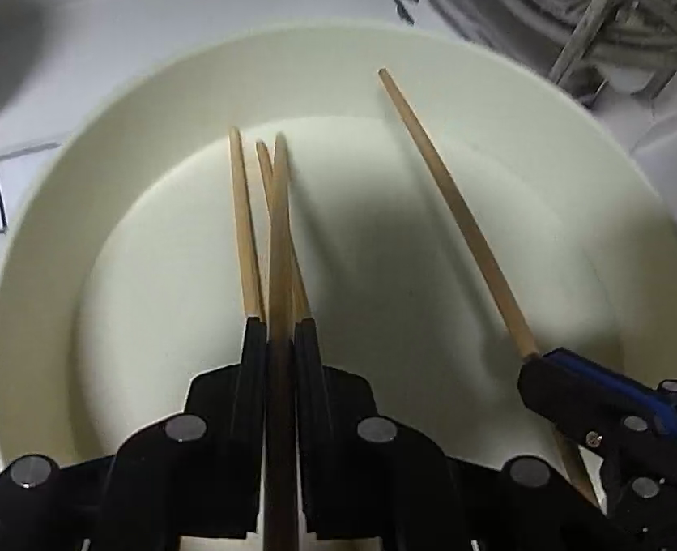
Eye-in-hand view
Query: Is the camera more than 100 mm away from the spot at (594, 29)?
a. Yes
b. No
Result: a
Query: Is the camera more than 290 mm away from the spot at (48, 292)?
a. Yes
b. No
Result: b
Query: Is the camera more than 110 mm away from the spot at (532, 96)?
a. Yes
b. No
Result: a
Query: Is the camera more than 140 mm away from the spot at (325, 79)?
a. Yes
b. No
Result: a
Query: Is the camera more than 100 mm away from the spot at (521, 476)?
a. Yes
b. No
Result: b
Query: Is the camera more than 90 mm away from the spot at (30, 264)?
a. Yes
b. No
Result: a
